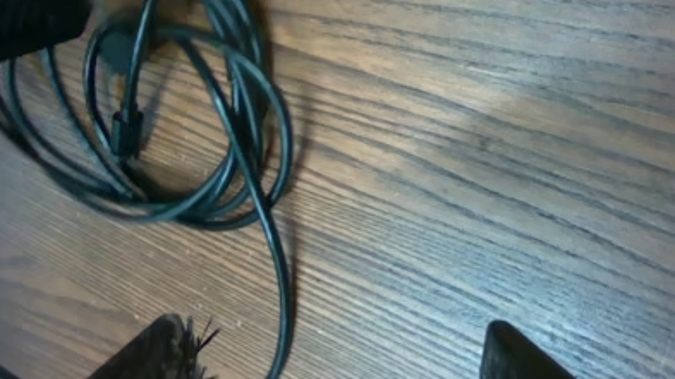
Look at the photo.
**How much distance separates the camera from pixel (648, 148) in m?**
0.149 meters.

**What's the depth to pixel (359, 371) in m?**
0.226 meters.

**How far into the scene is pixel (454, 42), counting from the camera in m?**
0.165 meters.

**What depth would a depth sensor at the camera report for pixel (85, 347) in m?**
0.322 meters.

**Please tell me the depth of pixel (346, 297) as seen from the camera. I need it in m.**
0.217 meters.

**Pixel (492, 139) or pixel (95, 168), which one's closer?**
Pixel (492, 139).

